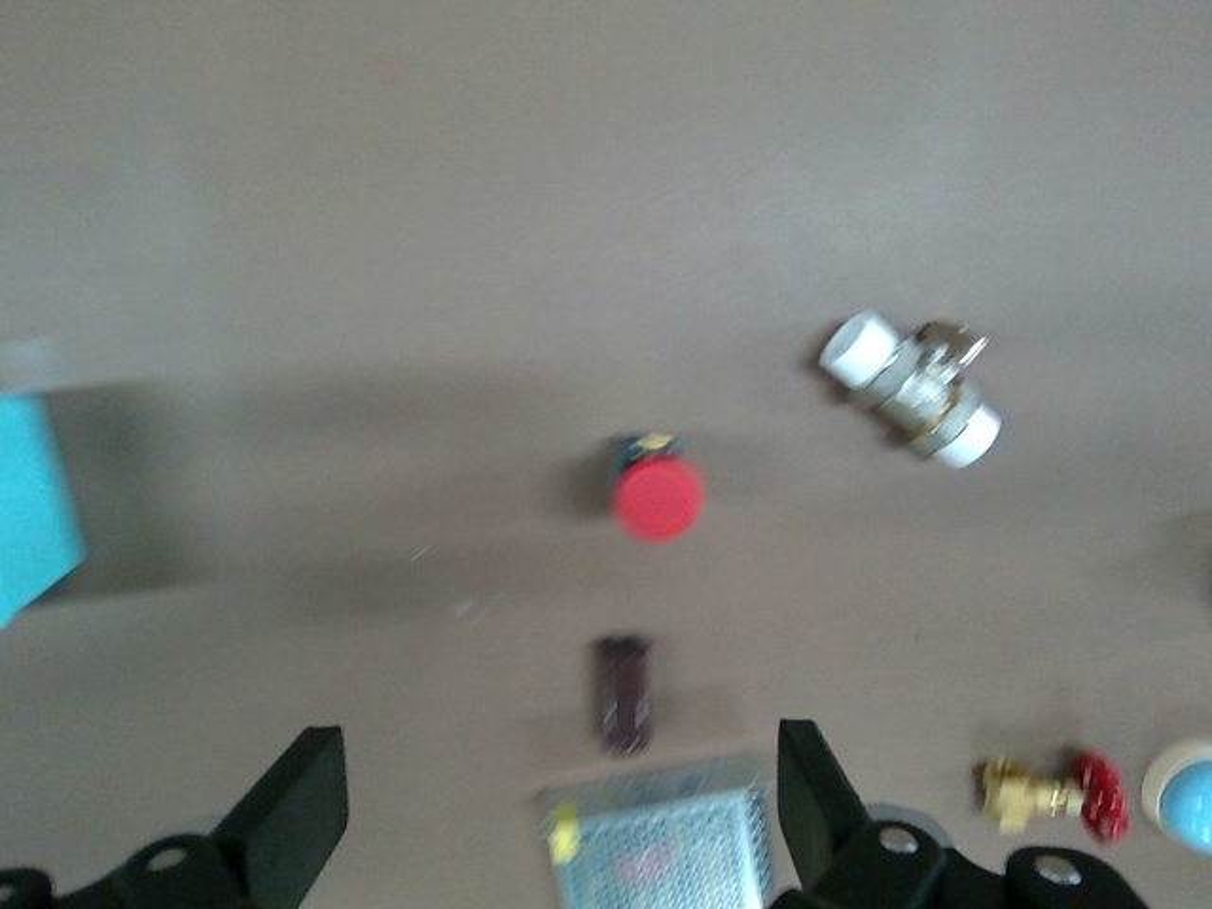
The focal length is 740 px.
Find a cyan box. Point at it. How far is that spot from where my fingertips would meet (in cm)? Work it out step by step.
Where the fingertips would meet: at (565, 740), depth ~ 16.4 cm
Cyan box: at (29, 500), depth ~ 34.8 cm
Ahead = object depth - fingertip depth = 34.8 - 16.4 = 18.4 cm
Right of the fingertips ~ -26.8 cm
Down from the fingertips ~ -4.4 cm
Total distance = sqrt(ahead**2 + right**2 + down**2) = sqrt(18.4**2 + (-26.8)**2 + (-4.4)**2) = 32.8 cm
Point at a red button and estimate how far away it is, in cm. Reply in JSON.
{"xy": [658, 497], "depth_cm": 32.9}
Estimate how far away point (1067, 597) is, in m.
0.443
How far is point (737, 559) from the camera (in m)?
0.419
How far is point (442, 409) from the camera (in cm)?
38.7
